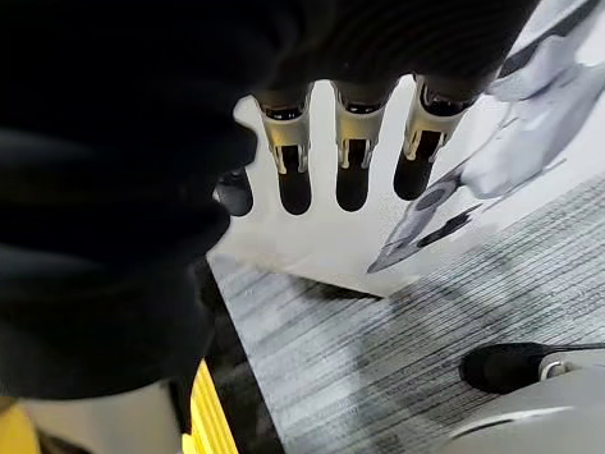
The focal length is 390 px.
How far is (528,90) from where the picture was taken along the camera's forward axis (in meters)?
0.206

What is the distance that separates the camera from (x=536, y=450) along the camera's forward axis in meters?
0.137

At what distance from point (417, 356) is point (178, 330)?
0.545m

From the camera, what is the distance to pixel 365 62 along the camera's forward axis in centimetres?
7.0

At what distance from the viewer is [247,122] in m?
0.145

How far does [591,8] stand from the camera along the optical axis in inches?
6.53

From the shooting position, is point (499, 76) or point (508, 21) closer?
point (508, 21)

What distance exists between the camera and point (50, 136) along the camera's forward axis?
46 millimetres

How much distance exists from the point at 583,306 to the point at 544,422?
15.95 inches

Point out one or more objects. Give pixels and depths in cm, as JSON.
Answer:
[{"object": "grey carpet", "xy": [440, 370], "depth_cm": 52.6}]

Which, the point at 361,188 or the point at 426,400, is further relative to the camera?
the point at 426,400

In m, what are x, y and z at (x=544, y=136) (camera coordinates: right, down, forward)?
(0.180, -0.068, 0.288)

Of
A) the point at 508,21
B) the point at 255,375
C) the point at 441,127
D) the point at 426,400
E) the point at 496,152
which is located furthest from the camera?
the point at 255,375

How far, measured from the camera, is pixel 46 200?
0.159 ft

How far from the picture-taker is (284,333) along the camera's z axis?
2.143 ft

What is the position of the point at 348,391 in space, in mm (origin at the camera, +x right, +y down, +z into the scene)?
(72, 261, 585)

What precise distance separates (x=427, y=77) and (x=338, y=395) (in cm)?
59.3

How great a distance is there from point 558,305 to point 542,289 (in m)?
0.026
